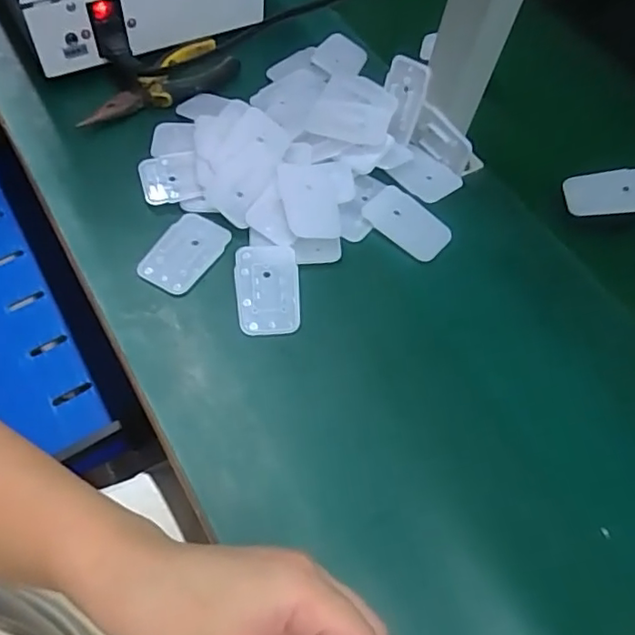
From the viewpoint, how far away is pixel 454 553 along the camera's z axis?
335 mm

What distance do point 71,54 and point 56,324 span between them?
342mm

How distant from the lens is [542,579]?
33.0cm

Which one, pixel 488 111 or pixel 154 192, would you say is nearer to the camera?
pixel 154 192

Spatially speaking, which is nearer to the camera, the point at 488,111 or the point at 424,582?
the point at 424,582

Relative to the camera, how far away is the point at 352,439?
36.9cm

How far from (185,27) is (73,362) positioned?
1.289 ft

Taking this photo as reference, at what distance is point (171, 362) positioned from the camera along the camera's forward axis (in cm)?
37.8

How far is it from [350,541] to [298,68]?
41.7 cm

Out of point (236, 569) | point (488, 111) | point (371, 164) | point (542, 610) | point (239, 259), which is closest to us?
point (236, 569)

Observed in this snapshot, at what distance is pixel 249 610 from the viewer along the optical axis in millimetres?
212

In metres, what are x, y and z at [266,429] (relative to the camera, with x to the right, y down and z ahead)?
(-0.033, 0.073, 0.365)

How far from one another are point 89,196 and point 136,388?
172mm

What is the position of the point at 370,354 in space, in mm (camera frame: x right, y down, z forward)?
(38, 26, 397)

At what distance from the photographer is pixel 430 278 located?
43.3 centimetres

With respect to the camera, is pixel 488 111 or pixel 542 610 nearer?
pixel 542 610

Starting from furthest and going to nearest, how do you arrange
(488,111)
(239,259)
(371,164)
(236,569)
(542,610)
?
(488,111)
(371,164)
(239,259)
(542,610)
(236,569)

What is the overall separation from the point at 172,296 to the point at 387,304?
15.6 centimetres

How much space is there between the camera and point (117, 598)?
0.707ft

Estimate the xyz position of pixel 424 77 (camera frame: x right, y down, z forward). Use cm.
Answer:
(8.8, -19.7, 46.3)

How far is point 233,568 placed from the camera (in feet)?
0.725

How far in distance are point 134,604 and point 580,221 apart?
1.446 feet

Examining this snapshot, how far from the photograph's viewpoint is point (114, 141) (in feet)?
1.546
